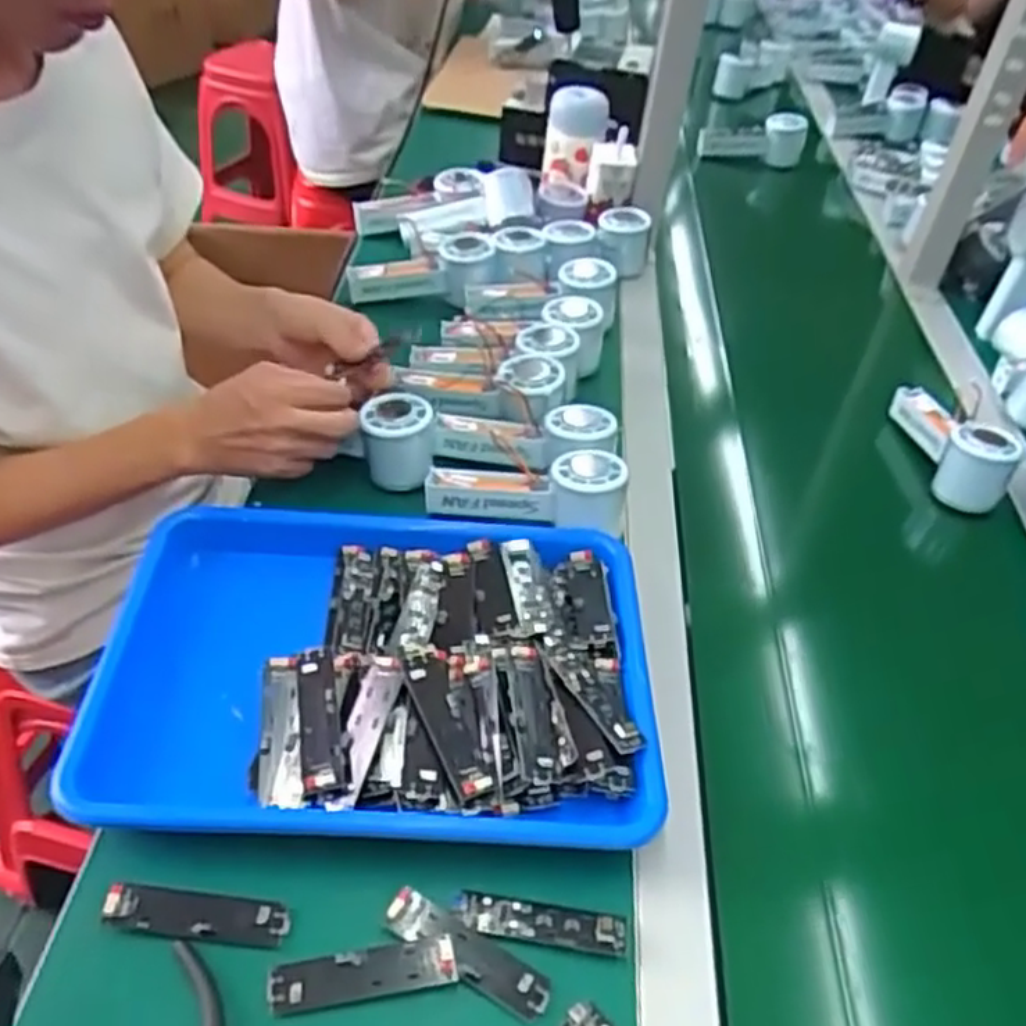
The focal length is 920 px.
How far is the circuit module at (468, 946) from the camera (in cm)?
47.5
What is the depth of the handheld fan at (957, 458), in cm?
84.5
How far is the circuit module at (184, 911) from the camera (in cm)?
47.5
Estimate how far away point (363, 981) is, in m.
0.456
